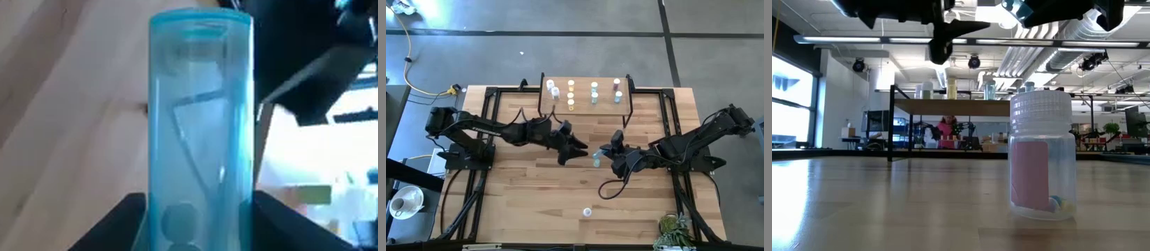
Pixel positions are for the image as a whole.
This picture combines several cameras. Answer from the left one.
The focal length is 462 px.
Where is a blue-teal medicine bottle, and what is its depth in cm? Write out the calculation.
Pixel: (198, 146)
Opposite edges: (150, 172), (252, 172)
Size in pixels = 252 − 150 = 102 px
Actual size ≈ 2.2 cm
Distance = focal length × actual size ÷ size in pixels = 462 × 2.2 ÷ 102 = 10.0 cm
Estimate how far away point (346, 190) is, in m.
0.419
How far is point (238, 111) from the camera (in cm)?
9.6
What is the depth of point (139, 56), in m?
0.499
